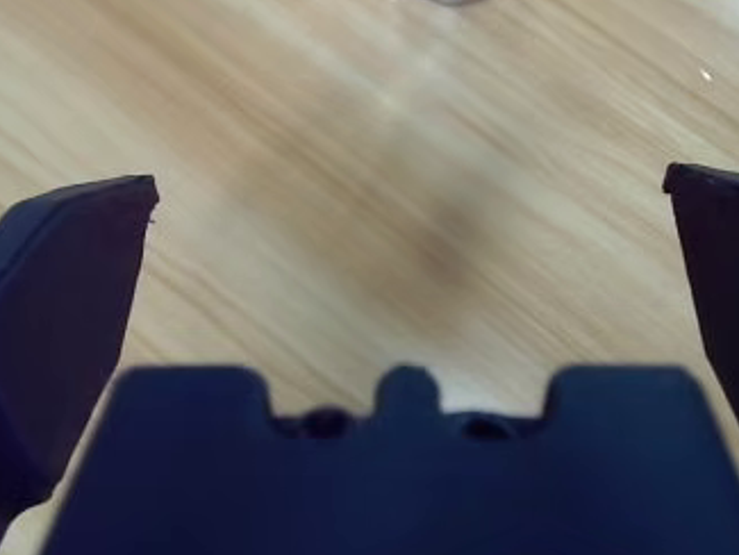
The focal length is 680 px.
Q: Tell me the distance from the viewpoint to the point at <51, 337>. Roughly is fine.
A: roughly 9 centimeters
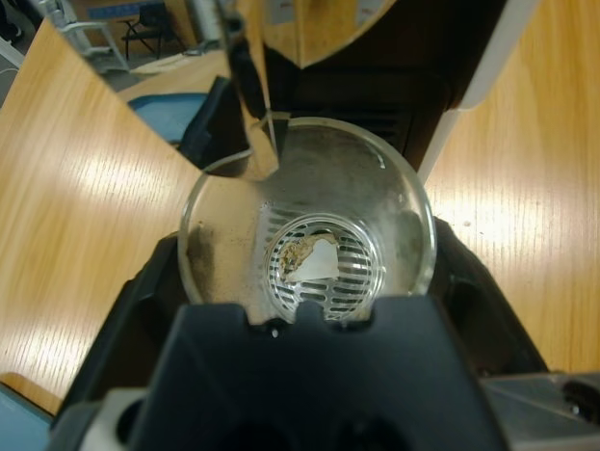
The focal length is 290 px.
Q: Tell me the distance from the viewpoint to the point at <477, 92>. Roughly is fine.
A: roughly 7 centimeters
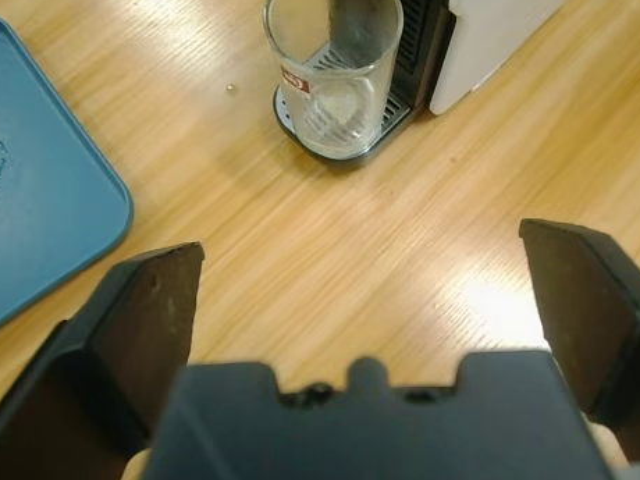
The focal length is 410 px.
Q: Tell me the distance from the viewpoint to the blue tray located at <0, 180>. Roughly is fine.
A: roughly 32 centimeters
